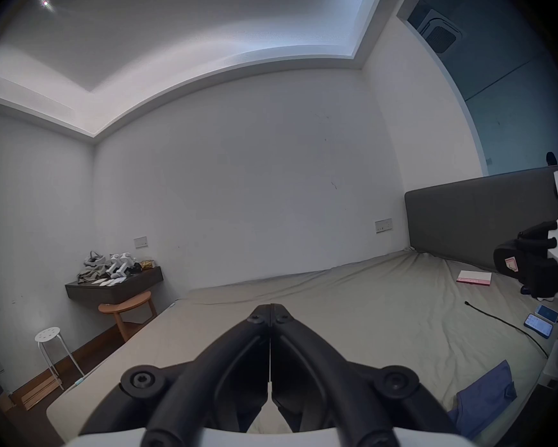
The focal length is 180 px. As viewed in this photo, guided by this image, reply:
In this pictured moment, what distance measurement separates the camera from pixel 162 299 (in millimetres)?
1415

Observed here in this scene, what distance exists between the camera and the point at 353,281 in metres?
1.05

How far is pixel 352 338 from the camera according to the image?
1.820 ft

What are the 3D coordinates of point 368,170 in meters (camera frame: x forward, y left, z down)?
(1.386, -0.755, -0.449)

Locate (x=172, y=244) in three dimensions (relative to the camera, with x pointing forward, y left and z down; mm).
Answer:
(1402, 922, 183)

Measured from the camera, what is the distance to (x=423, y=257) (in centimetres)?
108.5

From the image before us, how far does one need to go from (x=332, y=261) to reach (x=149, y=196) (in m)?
1.72

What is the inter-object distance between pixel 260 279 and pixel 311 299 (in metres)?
0.56

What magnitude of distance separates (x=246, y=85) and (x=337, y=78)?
0.88 metres

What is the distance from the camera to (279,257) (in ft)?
4.60

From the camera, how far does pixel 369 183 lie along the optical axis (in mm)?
1389

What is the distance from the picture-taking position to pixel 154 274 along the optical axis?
50.99 inches

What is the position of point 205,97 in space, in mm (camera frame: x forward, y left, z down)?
(1365, 675, -1206)

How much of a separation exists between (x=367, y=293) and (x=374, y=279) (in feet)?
0.61

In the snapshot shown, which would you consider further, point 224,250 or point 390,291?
point 224,250

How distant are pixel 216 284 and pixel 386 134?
202.8cm

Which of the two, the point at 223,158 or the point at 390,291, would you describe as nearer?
the point at 390,291

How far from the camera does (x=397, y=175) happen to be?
1387mm

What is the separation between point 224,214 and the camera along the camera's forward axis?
1396mm

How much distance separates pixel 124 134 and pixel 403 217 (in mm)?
2949

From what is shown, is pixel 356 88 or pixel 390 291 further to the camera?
pixel 356 88
